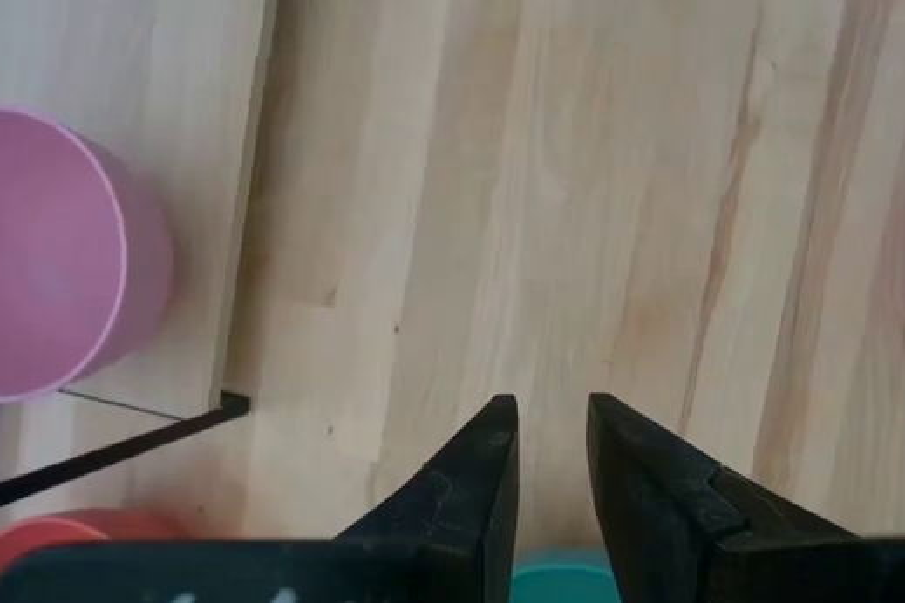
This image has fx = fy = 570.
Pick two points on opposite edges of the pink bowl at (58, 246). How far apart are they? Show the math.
Physical span ≈ 13.4 cm
Opposite edges: (58, 126), (58, 387)
Span in the image = 387 − 126 = 261 px
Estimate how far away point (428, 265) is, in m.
0.369
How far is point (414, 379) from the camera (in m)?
0.374
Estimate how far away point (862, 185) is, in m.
0.330
